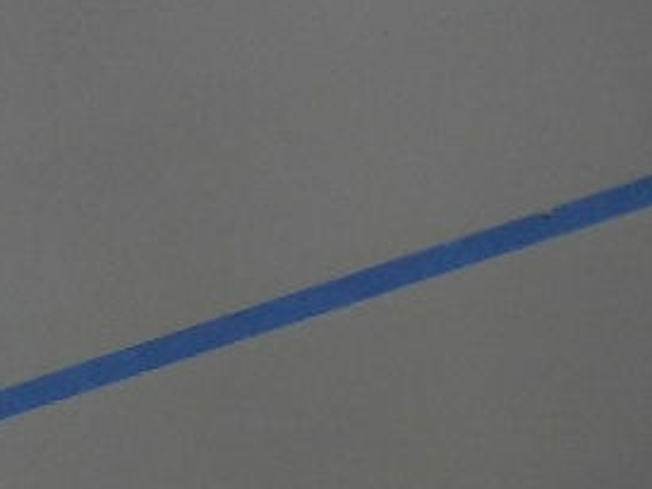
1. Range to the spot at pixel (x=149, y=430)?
approx. 369 mm
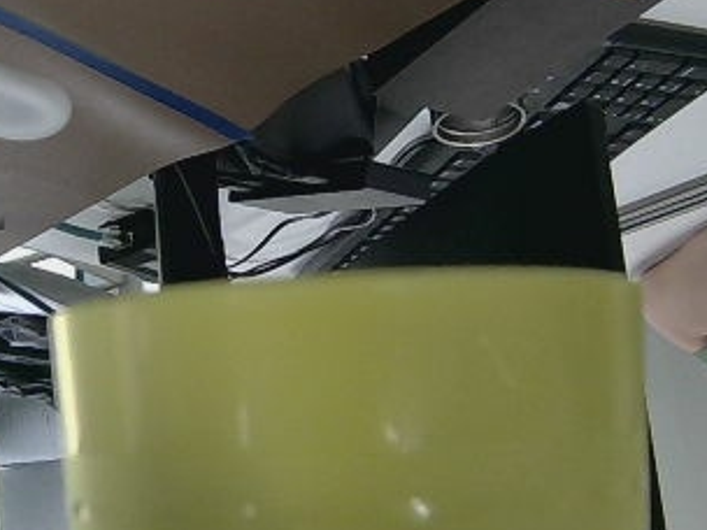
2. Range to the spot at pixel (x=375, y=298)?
approx. 111 mm
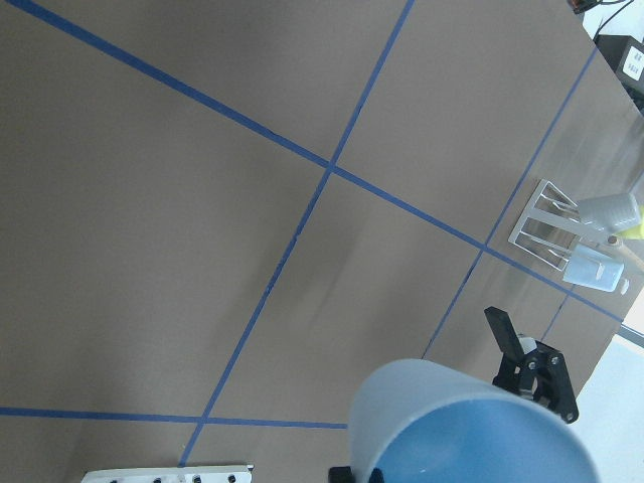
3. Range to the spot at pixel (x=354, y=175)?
approx. 639 mm
